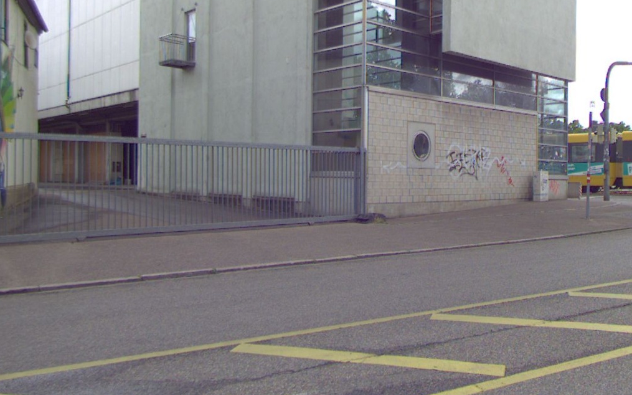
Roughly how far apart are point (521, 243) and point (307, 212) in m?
6.08

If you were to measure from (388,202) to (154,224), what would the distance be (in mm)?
7417

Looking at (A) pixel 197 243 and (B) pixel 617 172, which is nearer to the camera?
(A) pixel 197 243

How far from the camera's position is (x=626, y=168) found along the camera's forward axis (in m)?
33.0

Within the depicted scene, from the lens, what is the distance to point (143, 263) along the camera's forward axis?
31.8 ft

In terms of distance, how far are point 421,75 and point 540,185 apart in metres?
7.06

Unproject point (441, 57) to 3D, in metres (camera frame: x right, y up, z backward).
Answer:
(4.16, 4.44, -19.74)

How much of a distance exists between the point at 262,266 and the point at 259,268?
11 cm

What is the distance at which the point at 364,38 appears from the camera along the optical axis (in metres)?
17.5

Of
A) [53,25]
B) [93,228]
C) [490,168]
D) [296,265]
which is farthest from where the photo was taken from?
[53,25]

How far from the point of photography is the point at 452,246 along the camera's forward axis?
1136 cm

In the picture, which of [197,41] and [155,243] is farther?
[197,41]

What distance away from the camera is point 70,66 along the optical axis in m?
38.9

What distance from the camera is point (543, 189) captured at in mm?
23207

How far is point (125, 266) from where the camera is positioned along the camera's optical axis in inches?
378

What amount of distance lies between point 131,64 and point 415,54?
59.1ft

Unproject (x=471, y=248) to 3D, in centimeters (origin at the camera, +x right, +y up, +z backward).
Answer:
(283, -90, -1101)

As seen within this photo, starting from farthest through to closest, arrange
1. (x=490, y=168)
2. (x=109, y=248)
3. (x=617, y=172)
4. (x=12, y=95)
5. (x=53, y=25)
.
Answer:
(x=53, y=25), (x=617, y=172), (x=490, y=168), (x=12, y=95), (x=109, y=248)

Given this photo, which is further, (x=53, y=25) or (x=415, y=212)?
(x=53, y=25)

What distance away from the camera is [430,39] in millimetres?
19578

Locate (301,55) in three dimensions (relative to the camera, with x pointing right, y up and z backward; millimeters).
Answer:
(-409, 4282, -19074)

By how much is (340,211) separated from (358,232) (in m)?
3.50

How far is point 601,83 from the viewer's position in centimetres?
2525
